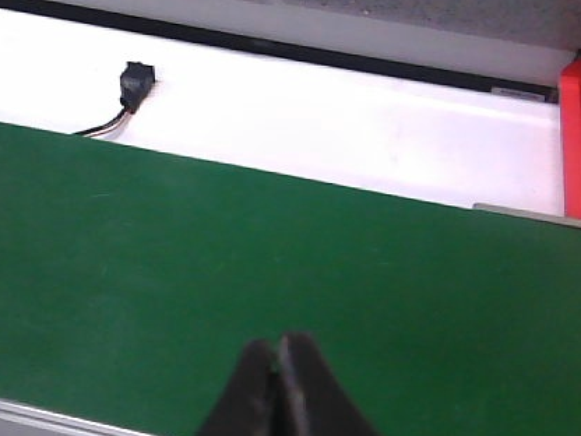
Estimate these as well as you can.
Judging by eye, the spot at (567, 211) is 40.9 centimeters from the camera.
The distance from the camera to the spot at (528, 76) is 50.8 centimeters.
The distance between the camera and the spot at (281, 13) comes out to 50.4 centimeters.
The distance between the lens and the spot at (440, 52) is 50.4 centimeters.
In this image, the depth of the spot at (235, 153) is roughly 46.6 centimeters.
Seen from the camera, the spot at (264, 153) lies at a depth of 46.7 centimeters.
A string stretched from the spot at (528, 76) to the spot at (235, 153) would measure 22.4 centimeters.
Seen from the camera, the spot at (168, 105) lies at a depth of 49.2 centimeters.
